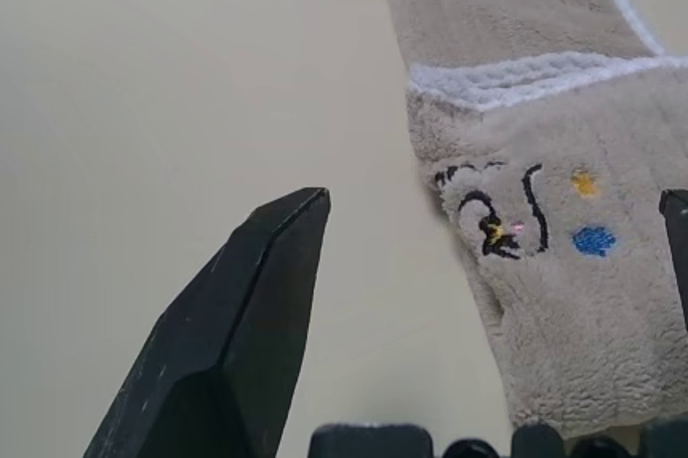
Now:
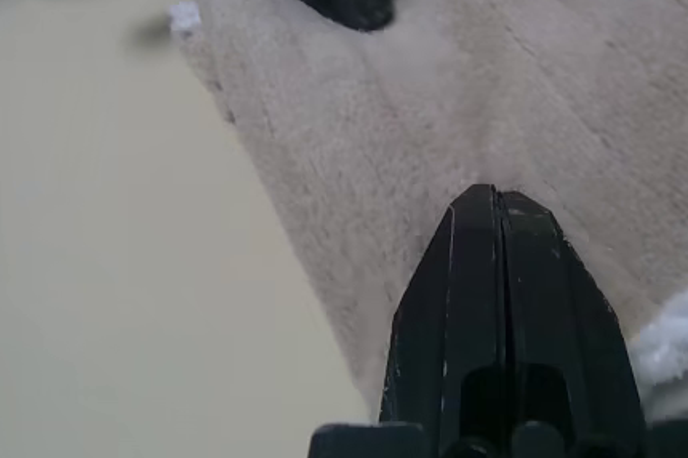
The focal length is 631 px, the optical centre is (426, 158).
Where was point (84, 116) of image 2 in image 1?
[236, 51]
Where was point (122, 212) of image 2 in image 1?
[264, 112]
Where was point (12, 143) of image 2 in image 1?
[186, 57]
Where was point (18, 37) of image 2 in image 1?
out of view
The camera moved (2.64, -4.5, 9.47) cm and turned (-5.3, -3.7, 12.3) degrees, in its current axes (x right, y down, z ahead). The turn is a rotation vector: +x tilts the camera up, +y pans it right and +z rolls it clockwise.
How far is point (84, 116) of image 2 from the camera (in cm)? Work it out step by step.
In image 1: (236, 51)
Lens distortion: small
Corrected for the turn = (236, 51) rotated by (5.3, 3.7, -12.3) degrees = (252, 32)
Shift in x = 252 - 84 = 168 px
Pixels from centre = 252 - 426 = -174 px
Depth = (focal length * move right - pixels from centre * move ahead) / shift = (631 * 2.64 - (-174) * 9.47) / 168 = (1665.84 - (-1647.78)) / 168 = 3313.62 / 168 = 19.7 cm
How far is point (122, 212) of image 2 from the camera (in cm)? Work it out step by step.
In image 1: (264, 112)
Lens distortion: small
Corrected for the turn = (264, 112) rotated by (5.3, 3.7, -12.3) degrees = (293, 86)
Shift in x = 293 - 122 = 171 px
Pixels from centre = 293 - 426 = -133 px
Depth = (focal length * move right - pixels from centre * move ahead) / shift = (631 * 2.64 - (-133) * 9.47) / 171 = (1665.84 - (-1259.51)) / 171 = 2925.35 / 171 = 17.1 cm
